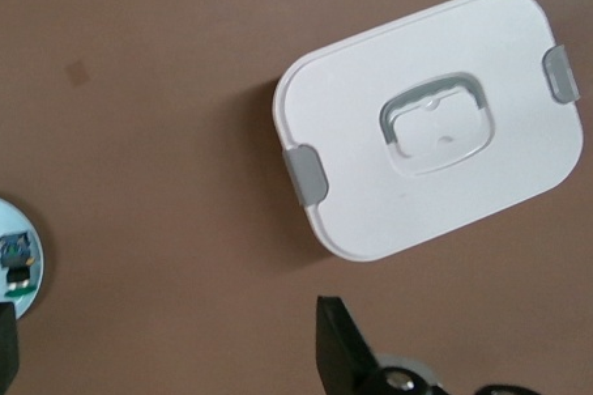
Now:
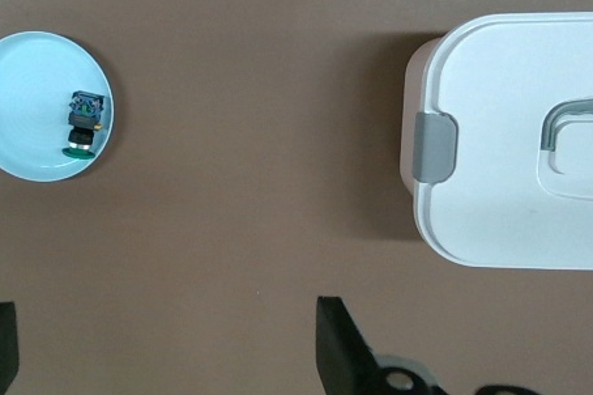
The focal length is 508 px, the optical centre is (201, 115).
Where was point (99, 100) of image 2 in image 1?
[24, 236]
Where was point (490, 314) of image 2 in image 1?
[430, 289]
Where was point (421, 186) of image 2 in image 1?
[309, 209]
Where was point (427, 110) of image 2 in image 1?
[288, 146]
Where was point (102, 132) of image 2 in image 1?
[36, 264]
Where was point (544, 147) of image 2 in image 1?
[388, 141]
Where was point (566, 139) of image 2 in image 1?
[401, 129]
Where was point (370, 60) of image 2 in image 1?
[242, 116]
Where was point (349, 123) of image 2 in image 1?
[246, 174]
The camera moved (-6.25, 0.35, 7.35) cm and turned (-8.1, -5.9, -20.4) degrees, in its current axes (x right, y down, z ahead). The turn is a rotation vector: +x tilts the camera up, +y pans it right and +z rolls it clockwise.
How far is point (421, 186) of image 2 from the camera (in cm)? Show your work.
Match in image 1: (309, 209)
Lens distortion: small
Without the rotation = (309, 209) rotated by (8.1, 5.9, 20.4) degrees = (334, 180)
Parallax in x = 334 − 421 = -87 px
Pixels from centre = 334 − 201 = 133 px
Depth = (focal length × move right − pixels from centre × move ahead) ÷ parallax = (508 × (-6.25) − 133 × 7.35) ÷ (-87) = (-3175 − 977.55) ÷ (-87) = -4152.55 ÷ (-87) = 47.7 cm
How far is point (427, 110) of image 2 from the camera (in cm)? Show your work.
Match in image 1: (288, 146)
Lens distortion: small
Without the rotation = (288, 146) rotated by (8.1, 5.9, 20.4) degrees = (338, 114)
Parallax in x = 338 − 427 = -89 px
Pixels from centre = 338 − 201 = 137 px
Depth = (focal length × move right − pixels from centre × move ahead) ÷ parallax = (508 × (-6.25) − 137 × 7.35) ÷ (-89) = (-3175 − 1006.95) ÷ (-89) = -4181.95 ÷ (-89) = 47.0 cm
